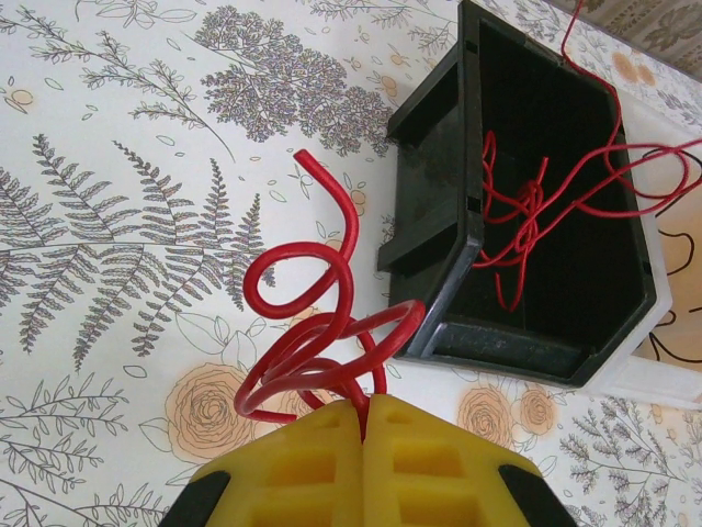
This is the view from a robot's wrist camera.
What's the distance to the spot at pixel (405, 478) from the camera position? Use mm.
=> 61 mm
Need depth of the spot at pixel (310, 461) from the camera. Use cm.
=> 7.3 cm
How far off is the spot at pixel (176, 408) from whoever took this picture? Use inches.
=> 6.8 in
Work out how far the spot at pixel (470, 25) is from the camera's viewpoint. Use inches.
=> 8.4 in
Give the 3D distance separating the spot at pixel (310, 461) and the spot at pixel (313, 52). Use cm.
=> 25.7 cm
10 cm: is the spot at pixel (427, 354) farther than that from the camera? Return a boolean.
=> true
